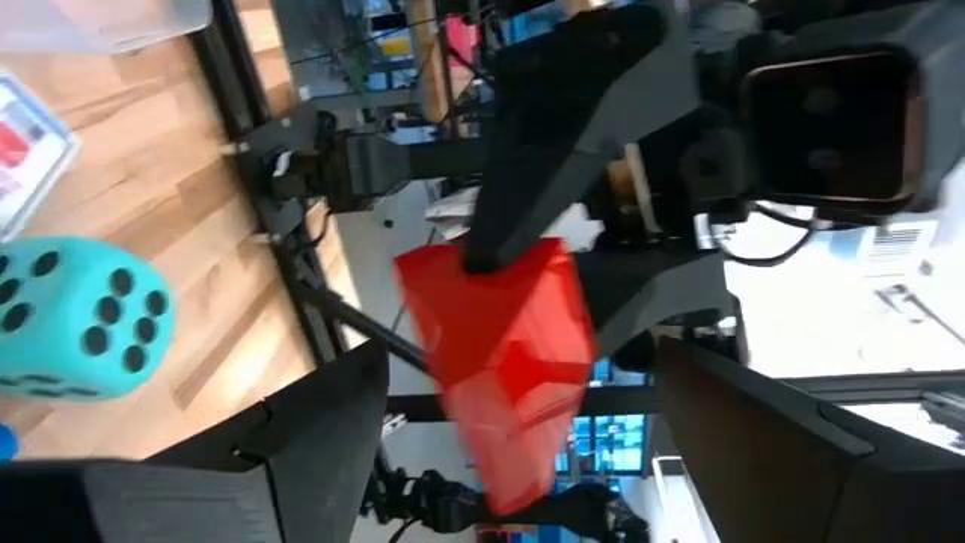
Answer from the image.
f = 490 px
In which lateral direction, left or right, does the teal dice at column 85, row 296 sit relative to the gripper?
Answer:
left
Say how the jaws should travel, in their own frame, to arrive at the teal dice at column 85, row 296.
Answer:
left: 23.3 centimetres, down: 4.7 centimetres and forward: 15.1 centimetres
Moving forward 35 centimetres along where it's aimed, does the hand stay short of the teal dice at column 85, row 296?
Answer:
nope
